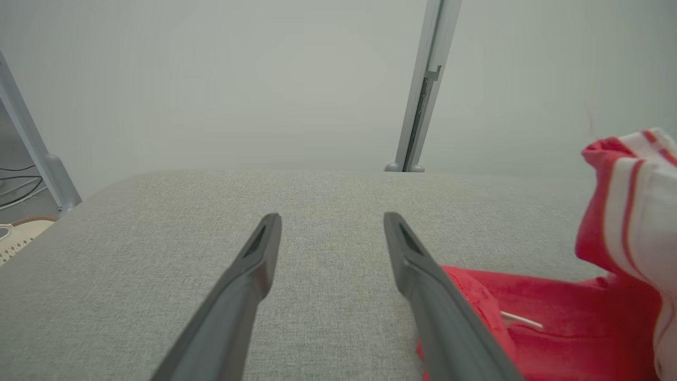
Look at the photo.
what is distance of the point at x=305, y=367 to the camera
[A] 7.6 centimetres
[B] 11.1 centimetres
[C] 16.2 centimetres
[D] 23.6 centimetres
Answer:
[C] 16.2 centimetres
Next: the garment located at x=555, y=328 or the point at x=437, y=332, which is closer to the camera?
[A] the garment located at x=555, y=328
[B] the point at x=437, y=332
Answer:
[B] the point at x=437, y=332
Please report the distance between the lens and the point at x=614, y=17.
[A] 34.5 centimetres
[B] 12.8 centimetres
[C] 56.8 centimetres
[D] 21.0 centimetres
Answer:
[C] 56.8 centimetres
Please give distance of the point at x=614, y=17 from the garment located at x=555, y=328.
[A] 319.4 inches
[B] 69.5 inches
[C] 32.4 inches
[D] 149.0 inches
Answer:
[C] 32.4 inches
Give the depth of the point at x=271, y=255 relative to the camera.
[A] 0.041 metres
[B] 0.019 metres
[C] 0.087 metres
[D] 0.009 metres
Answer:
[C] 0.087 metres
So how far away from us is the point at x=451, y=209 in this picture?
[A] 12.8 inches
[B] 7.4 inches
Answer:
[A] 12.8 inches
